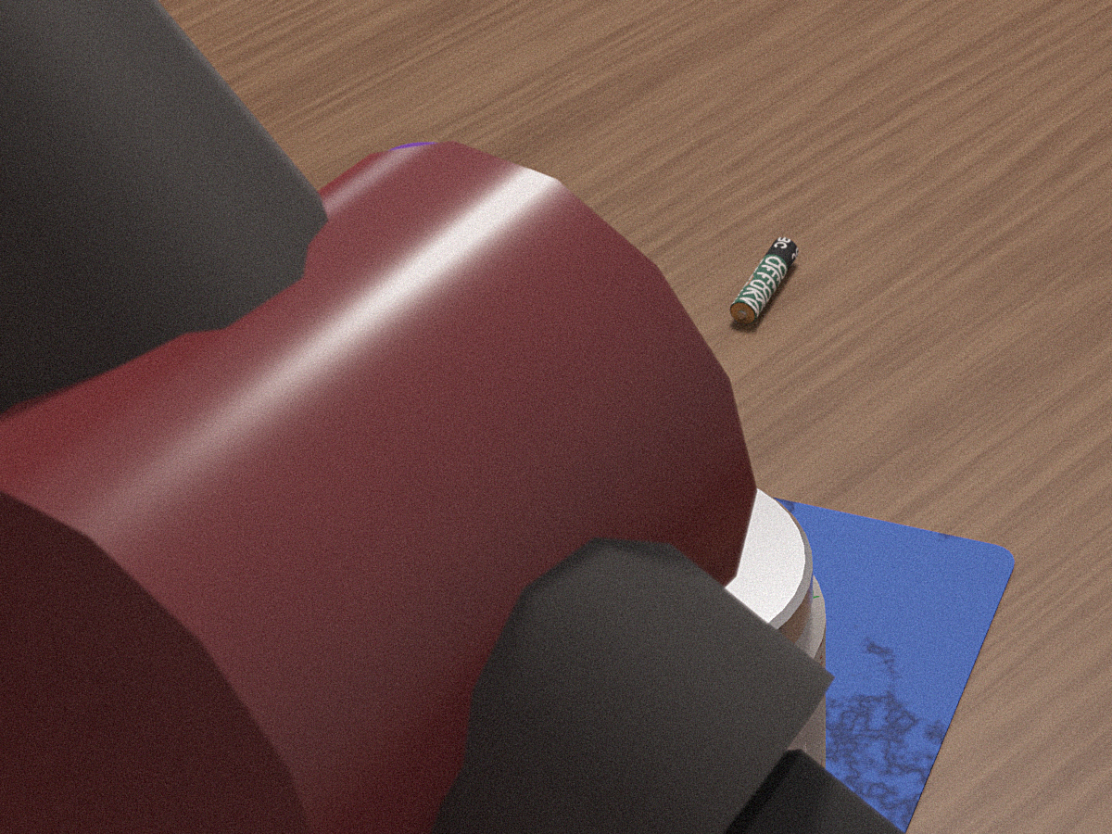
Question: Checking: how far is the surface at x=550, y=35 from the battery located at x=764, y=281 (cm)?
Answer: 21.6 centimetres

Question: Checking: how far is the surface at x=850, y=818 from the surface at x=711, y=643 (cm)?
Answer: 3.4 centimetres

Question: Checking: how far is the surface at x=28, y=551 from the surface at x=688, y=455 (cm)?
Answer: 9.8 centimetres

Question: Checking: how far is the surface at x=799, y=550 from the surface at x=985, y=68 (cm)?
Answer: 49.0 centimetres

Question: Camera distance of the battery located at x=764, y=281 (cm)?
Answer: 103.9 centimetres

Question: please estimate depth for the surface at x=688, y=455
Give it in cm.
Answer: 41.0 centimetres

Question: how far away is the surface at x=28, y=551 from the camera in this shot
Give it in cm.
Answer: 37.1 centimetres

Question: I want to know how far the surface at x=711, y=643 is from the camera. Give it in cm.
Answer: 39.4 centimetres

